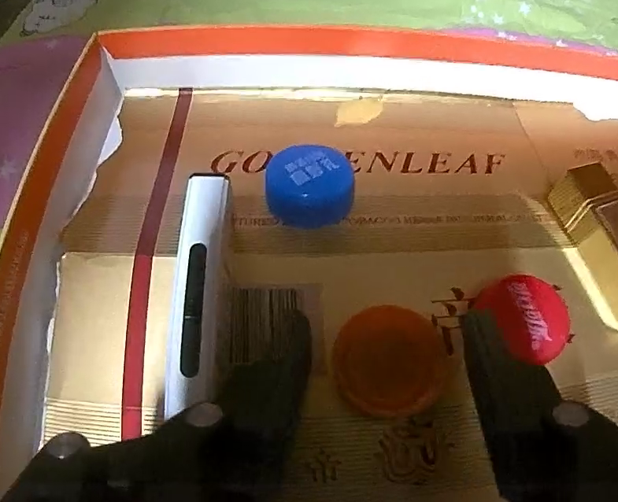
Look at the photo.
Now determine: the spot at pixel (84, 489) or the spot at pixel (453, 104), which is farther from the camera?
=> the spot at pixel (453, 104)
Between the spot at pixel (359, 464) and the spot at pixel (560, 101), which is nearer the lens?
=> the spot at pixel (359, 464)
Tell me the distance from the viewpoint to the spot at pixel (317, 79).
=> roughly 19.3 centimeters
